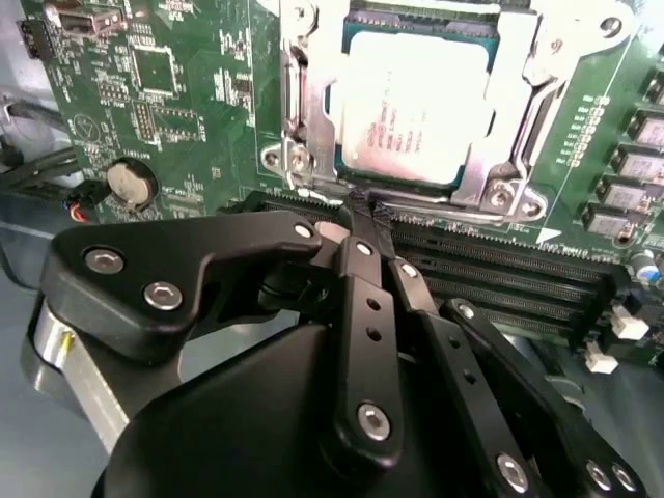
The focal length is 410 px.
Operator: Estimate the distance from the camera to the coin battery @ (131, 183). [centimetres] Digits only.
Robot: 17.5
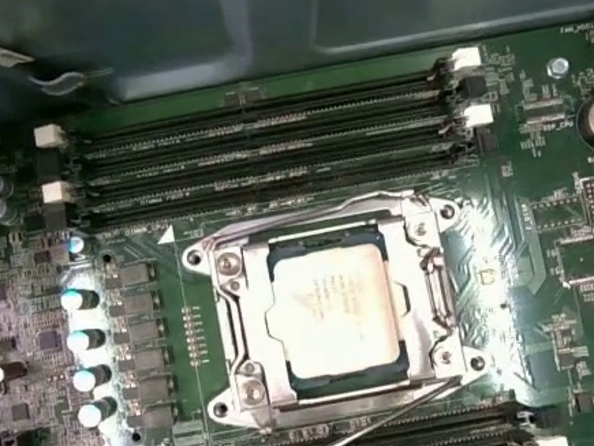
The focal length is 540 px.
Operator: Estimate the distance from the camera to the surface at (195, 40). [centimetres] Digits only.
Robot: 18.1
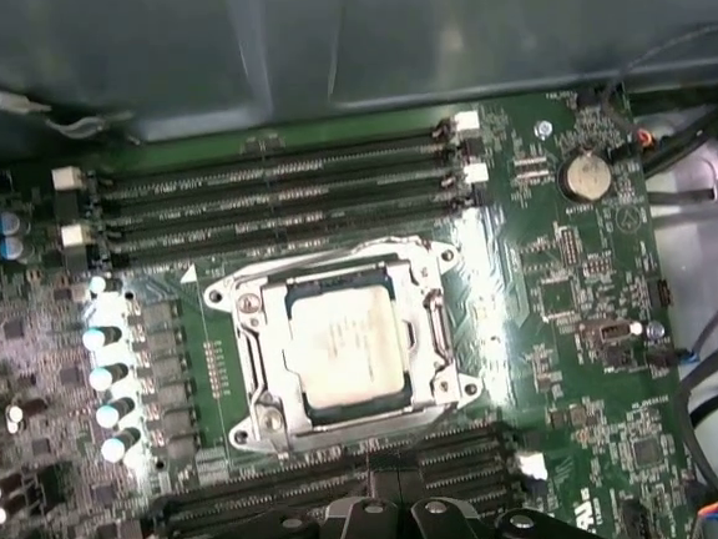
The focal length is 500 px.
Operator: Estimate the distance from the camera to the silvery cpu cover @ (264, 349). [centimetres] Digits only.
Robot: 18.9
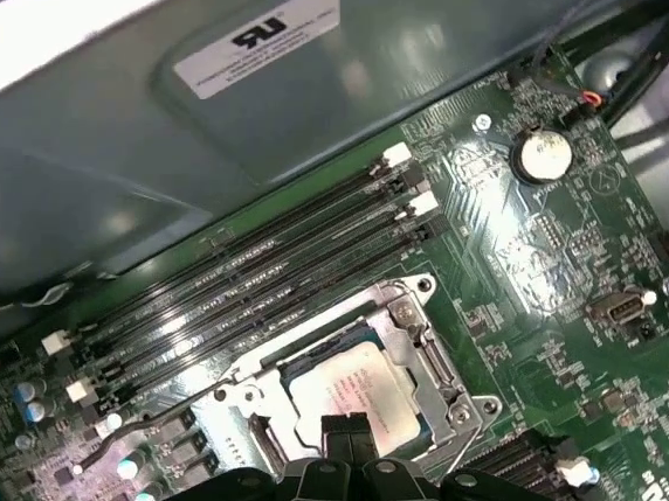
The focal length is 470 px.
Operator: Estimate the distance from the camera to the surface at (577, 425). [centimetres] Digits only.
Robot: 18.8
